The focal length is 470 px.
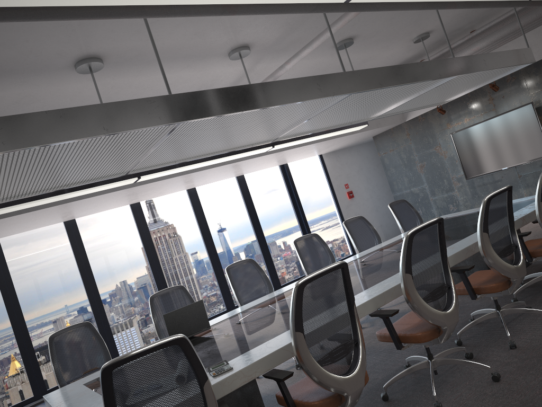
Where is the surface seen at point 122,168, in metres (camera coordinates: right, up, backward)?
(-1.25, 0.30, -3.95)

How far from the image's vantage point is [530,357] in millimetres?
3306

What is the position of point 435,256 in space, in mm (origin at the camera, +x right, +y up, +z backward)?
(1163, -376, -3321)

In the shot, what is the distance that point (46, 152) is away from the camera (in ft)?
9.19

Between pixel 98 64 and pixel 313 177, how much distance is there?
23.2 feet

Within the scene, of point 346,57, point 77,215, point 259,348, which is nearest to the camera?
point 259,348

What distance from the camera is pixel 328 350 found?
2705 millimetres

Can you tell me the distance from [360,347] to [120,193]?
4.85 m

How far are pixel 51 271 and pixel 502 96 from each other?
8154mm

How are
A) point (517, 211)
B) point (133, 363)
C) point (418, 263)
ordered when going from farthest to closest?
point (517, 211), point (418, 263), point (133, 363)

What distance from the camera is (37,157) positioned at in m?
2.84

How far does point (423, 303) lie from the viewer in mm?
3088

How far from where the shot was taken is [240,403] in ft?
10.9

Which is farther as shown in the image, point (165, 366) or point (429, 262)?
point (429, 262)

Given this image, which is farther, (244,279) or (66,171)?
(244,279)

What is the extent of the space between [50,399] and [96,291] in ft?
14.7

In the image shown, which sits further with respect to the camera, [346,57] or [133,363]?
[346,57]

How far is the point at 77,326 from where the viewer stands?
439 centimetres

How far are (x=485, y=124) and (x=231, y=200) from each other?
16.3ft

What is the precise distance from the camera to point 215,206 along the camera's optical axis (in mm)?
9332

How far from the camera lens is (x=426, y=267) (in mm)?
3264

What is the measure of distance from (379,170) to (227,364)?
972cm

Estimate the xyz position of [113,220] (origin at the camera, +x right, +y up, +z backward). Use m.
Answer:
(-2.77, -0.30, -8.23)
